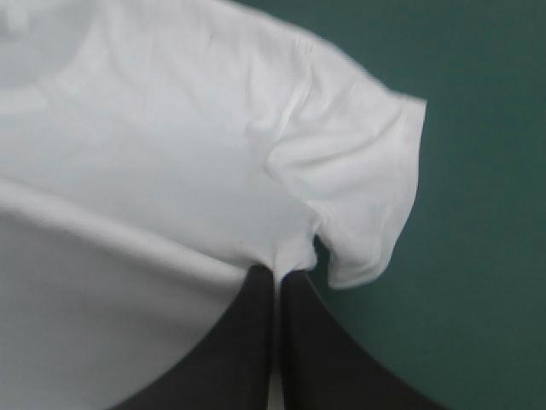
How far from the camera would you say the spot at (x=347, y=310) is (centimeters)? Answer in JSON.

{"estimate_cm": 30.5}

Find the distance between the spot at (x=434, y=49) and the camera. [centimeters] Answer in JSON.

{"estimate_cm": 32.6}

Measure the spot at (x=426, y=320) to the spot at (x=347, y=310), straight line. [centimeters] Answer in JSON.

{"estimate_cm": 5.5}

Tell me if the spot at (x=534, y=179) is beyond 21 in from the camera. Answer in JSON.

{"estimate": false}

